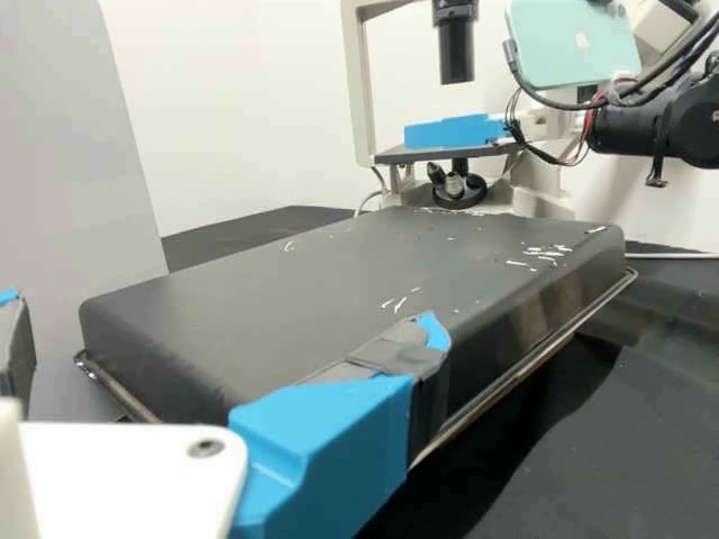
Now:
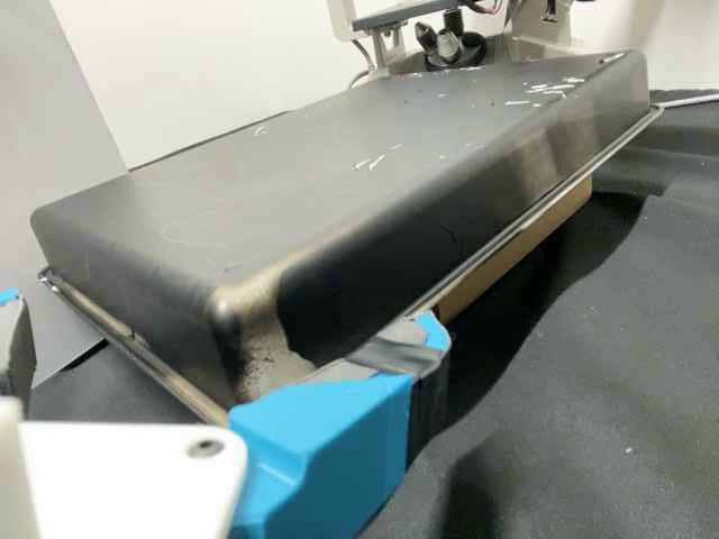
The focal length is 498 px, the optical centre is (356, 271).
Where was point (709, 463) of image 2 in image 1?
out of view
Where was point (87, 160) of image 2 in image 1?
[134, 256]
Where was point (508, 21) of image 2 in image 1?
[507, 170]
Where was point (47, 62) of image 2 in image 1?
[119, 173]
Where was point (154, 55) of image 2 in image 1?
[182, 143]
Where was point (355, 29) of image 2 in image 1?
[376, 162]
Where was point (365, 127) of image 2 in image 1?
[386, 261]
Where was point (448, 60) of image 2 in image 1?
[454, 196]
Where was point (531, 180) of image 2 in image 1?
[527, 333]
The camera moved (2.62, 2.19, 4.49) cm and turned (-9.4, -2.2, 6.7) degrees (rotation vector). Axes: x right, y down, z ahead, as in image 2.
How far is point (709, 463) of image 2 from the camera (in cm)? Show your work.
Match in image 1: out of view, so can't triangulate
Depth: about 19.2 cm
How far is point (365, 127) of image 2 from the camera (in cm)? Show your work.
Match in image 1: (386, 261)
Lens distortion: small
With the camera's turn undone = (386, 261) rotated by (9.4, 2.2, -6.7) degrees = (400, 174)
Disparity in y = 174 - 127 = 47 px
Pixels from centre = 174 - 271 = -97 px
Depth = (focal length * move down - pixels from centre * move ahead) / disparity = (498 * 2.19 - (-97) * 4.49) / 47 = (1090.62 - (-435.53)) / 47 = 1526.15 / 47 = 32.5 cm
